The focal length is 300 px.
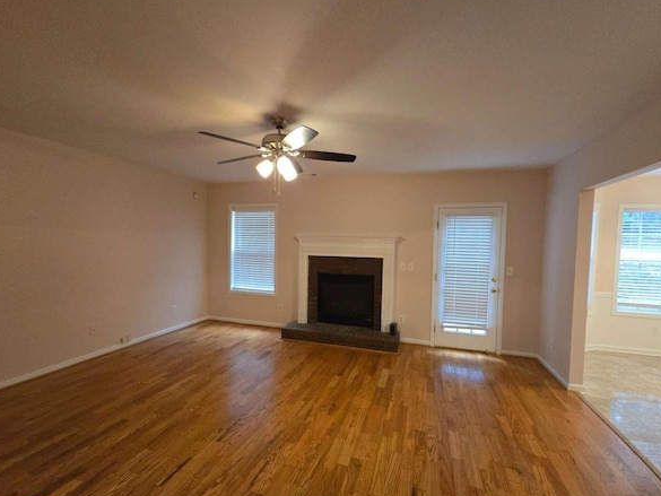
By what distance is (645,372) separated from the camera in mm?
3555

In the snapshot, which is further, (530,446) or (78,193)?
(78,193)

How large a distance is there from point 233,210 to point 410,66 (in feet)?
14.2

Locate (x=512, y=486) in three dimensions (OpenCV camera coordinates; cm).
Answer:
(114, 150, 183)

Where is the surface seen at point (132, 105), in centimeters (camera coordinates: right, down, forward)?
(-152, -109, 231)

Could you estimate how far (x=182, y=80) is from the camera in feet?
6.34

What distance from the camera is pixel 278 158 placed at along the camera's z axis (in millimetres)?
2511

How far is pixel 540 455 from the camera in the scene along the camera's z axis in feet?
6.93

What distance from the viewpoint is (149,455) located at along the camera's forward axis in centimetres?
203

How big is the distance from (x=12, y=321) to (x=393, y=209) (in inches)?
182

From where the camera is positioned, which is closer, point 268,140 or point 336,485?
point 336,485

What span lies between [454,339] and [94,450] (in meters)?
4.14

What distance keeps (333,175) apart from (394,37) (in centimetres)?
326

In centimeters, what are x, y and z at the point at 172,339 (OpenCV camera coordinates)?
(-237, 138, 443)

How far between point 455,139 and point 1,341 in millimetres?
4839

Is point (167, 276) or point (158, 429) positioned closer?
point (158, 429)

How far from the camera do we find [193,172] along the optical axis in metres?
4.57

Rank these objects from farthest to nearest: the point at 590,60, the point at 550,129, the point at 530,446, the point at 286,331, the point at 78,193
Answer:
the point at 286,331
the point at 78,193
the point at 550,129
the point at 530,446
the point at 590,60

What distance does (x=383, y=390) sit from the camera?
304 centimetres

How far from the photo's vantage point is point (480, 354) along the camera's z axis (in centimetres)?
412

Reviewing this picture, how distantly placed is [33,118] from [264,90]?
2223 millimetres

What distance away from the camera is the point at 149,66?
5.84 feet

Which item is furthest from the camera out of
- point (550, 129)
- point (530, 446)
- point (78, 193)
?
point (78, 193)
